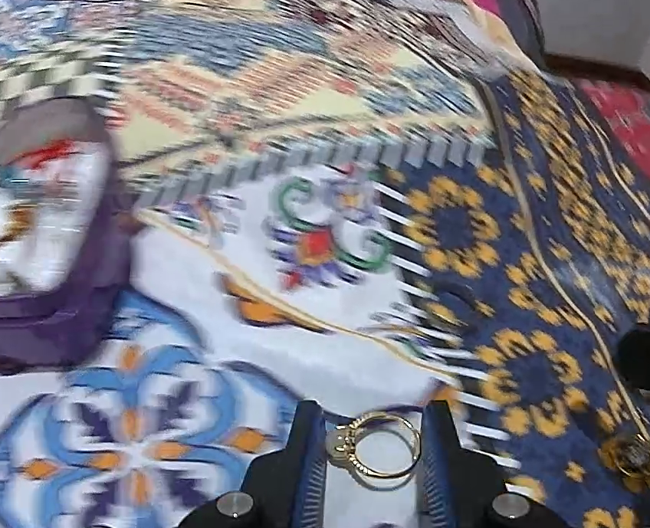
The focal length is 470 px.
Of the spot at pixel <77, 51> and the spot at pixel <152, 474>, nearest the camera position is the spot at pixel <152, 474>.
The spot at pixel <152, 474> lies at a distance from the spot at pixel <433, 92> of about 195 mm.
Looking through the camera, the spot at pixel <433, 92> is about 210 mm away.
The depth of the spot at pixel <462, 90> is 209 mm.
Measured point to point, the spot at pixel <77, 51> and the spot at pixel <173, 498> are 224 mm apart.
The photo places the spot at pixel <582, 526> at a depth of 110 mm.
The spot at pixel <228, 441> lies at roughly 118 mm from the camera.
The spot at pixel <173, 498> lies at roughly 105 mm from the camera.
